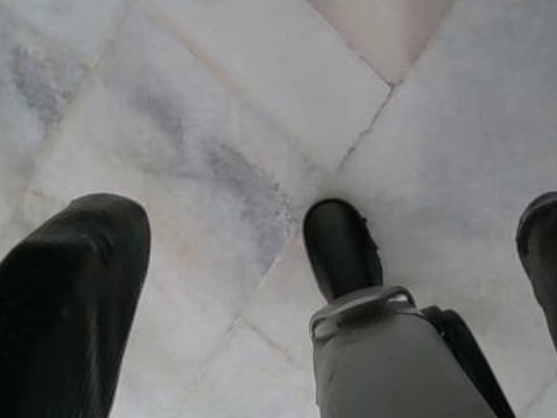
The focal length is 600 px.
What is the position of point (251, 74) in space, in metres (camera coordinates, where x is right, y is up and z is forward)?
(-0.027, 0.144, 0.635)

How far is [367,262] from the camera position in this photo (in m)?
0.618

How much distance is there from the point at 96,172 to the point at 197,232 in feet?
0.426

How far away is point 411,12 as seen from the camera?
2.001 ft

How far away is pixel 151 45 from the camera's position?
641 mm

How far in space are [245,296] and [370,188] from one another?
183 millimetres

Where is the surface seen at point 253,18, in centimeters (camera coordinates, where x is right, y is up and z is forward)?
(-2.6, 20.2, 62.7)

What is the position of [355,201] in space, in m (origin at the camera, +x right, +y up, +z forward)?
(0.084, 0.008, 0.645)

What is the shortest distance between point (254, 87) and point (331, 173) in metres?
0.123

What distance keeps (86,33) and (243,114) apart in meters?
0.191

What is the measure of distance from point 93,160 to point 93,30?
141mm

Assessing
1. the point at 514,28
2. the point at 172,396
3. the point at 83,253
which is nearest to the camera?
the point at 83,253

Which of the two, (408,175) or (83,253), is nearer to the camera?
(83,253)

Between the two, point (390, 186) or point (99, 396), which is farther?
point (390, 186)

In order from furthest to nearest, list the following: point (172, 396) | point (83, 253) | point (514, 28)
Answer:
point (172, 396) → point (514, 28) → point (83, 253)

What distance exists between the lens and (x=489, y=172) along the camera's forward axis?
626 mm

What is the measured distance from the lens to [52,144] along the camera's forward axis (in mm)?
668

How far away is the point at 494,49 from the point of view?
60.7 cm

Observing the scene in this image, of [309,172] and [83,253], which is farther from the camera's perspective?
[309,172]

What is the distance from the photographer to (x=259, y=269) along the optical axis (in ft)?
2.187

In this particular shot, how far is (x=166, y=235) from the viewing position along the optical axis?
2.200 ft

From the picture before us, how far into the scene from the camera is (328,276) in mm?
619

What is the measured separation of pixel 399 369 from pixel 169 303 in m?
0.478
